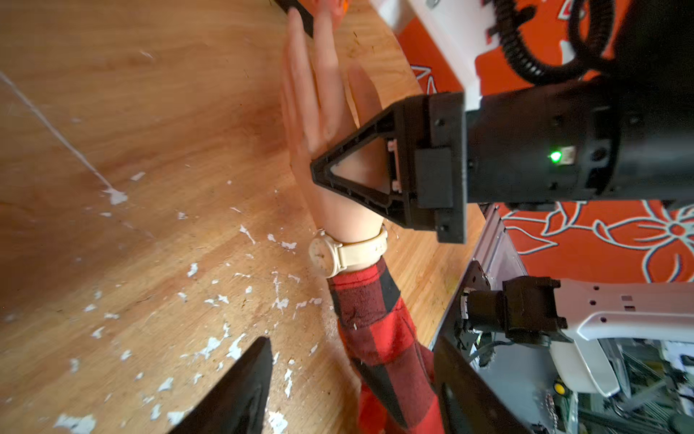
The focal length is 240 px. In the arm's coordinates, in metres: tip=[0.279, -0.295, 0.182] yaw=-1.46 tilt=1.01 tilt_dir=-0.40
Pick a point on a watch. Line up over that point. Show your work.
Watch: pixel (345, 254)
Spot straight below the gripper: (238, 325)
Offset right in the picture ≈ 0.048 m
Offset up in the picture ≈ 0.051 m
Picture right, in the arm's axes = (cos(yaw), sin(yaw)) = (cos(-1.46), sin(-1.46)) = (0.111, -0.994)
Picture up, in the arm's axes = (-sin(yaw), cos(yaw)) = (0.994, 0.111)
Move = offset right × picture right + offset up × picture up = 0.048 × (0.111, -0.994) + 0.051 × (0.994, 0.111) = (0.056, -0.042) m
New position = tip + move = (0.279, -0.295) + (0.056, -0.042) = (0.335, -0.337) m
Distance to move = √(0.056² + (-0.042)²) = 0.070 m
Already lined up (within 0.02 m)? 0.070 ≥ 0.02, so no
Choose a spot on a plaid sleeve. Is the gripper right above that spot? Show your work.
Plaid sleeve: pixel (375, 320)
Spot straight below the gripper: (238, 325)
Offset right in the picture ≈ 0.082 m
Offset up in the picture ≈ 0.005 m
Picture right, in the arm's axes = (cos(yaw), sin(yaw)) = (cos(-1.46), sin(-1.46)) = (0.111, -0.994)
Picture up, in the arm's axes = (-sin(yaw), cos(yaw)) = (0.994, 0.111)
Move = offset right × picture right + offset up × picture up = 0.082 × (0.111, -0.994) + 0.005 × (0.994, 0.111) = (0.014, -0.081) m
New position = tip + move = (0.279, -0.295) + (0.014, -0.081) = (0.293, -0.376) m
Distance to move = √(0.014² + (-0.081)²) = 0.082 m
Lined up (within 0.02 m)? 0.082 ≥ 0.02, so no
